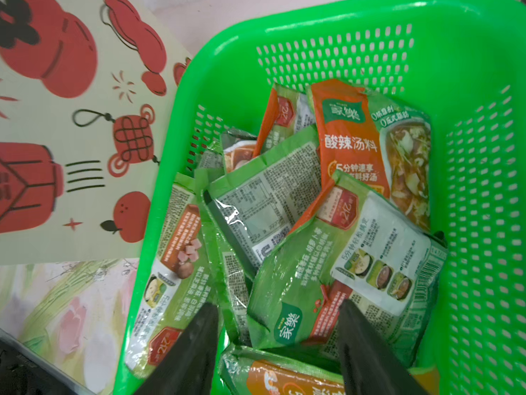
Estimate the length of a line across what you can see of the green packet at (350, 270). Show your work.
True size ≈ 11.7 cm
Endpoints: (322, 359), (376, 192)
Apparent size = √((376 − 322)² + (359 − 192)²) = 176 px
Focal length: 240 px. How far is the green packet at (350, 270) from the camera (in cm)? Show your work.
Distance from the camera = focal length × true size / apparent size = 240 × 11.7 / 176 = 16.0 cm
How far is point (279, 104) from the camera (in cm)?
20.8
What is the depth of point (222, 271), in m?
0.194
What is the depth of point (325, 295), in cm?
16.1
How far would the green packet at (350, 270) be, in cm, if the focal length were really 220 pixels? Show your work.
Distance from the camera = focal length × true size / apparent size = 220 × 11.7 / 176 = 14.6 cm
